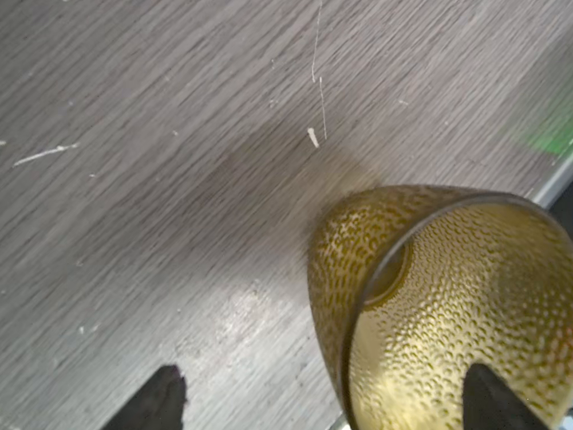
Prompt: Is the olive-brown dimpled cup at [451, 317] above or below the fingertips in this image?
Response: above

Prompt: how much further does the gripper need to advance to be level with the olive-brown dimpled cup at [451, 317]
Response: 4.2 cm

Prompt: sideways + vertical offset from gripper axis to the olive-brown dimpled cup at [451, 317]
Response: 5.0 cm to the right and 2.1 cm down

